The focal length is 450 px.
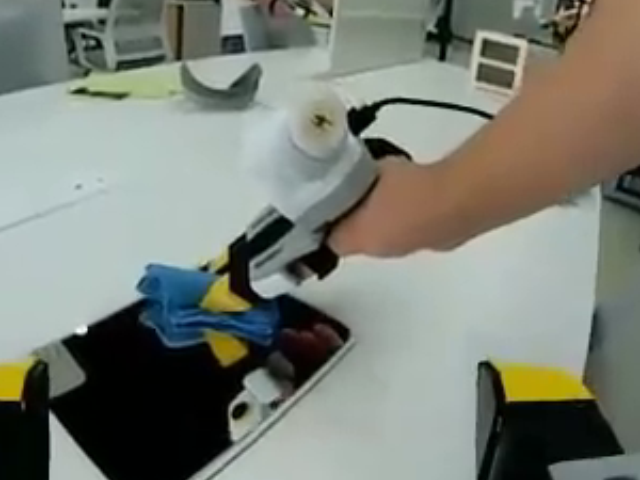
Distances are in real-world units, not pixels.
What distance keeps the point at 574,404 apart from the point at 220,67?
133.1 centimetres

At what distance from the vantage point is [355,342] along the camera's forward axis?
0.386 metres

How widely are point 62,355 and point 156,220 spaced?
229mm

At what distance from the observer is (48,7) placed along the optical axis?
0.928 m

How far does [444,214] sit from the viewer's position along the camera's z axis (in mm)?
270

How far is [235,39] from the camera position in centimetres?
163.5

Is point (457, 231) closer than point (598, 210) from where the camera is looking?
Yes

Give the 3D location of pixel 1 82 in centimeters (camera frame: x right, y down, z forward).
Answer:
(-80.2, -37.8, 88.5)

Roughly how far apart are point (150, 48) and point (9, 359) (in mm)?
2786

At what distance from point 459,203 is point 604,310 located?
33.8 cm

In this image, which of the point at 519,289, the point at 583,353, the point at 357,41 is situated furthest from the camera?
the point at 357,41

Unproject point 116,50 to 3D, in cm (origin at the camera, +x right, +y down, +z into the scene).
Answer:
(-122.6, -113.7, 237.2)

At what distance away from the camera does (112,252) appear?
437 mm

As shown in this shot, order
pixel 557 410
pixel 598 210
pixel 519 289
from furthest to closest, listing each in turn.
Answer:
pixel 598 210, pixel 519 289, pixel 557 410

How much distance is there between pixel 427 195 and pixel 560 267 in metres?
0.353

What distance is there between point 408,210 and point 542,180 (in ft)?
0.283

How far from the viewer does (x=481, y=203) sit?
0.256 metres

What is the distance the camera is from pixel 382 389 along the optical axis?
0.345m

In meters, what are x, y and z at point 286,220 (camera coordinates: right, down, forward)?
(-0.025, -0.014, 0.339)

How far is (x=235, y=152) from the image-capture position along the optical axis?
0.705 metres

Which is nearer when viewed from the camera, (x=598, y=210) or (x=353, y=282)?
(x=353, y=282)

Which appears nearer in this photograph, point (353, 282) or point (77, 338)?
point (77, 338)

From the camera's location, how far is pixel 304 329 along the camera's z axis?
1.260 feet
